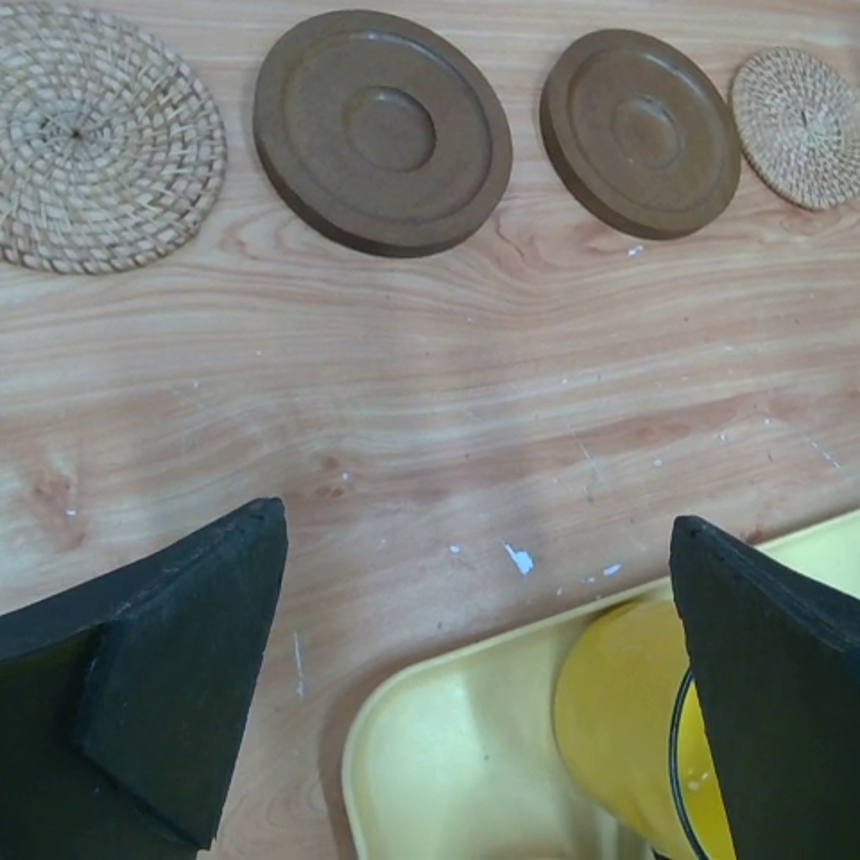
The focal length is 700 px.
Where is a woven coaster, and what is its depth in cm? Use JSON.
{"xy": [803, 129], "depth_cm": 38.7}
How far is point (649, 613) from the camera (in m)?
0.252
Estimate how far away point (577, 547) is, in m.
0.292
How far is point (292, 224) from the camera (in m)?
0.278
